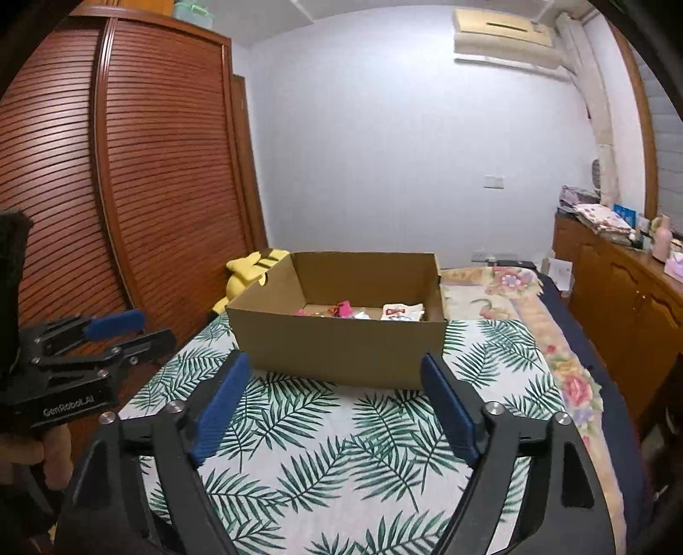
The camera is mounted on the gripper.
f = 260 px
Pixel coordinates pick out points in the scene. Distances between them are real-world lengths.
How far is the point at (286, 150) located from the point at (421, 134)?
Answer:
1129 millimeters
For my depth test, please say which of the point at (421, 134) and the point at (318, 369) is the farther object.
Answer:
the point at (421, 134)
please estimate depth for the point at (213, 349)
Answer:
478 millimeters
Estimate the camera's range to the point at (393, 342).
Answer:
310 millimeters
